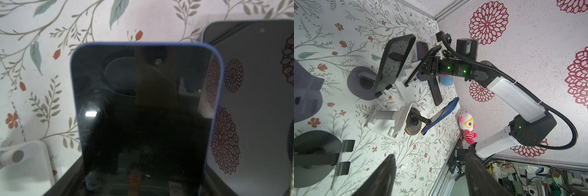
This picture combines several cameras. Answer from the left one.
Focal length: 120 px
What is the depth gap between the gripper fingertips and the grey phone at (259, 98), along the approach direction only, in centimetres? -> 1.6 centimetres.
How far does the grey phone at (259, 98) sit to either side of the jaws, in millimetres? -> 93 millimetres to the right.
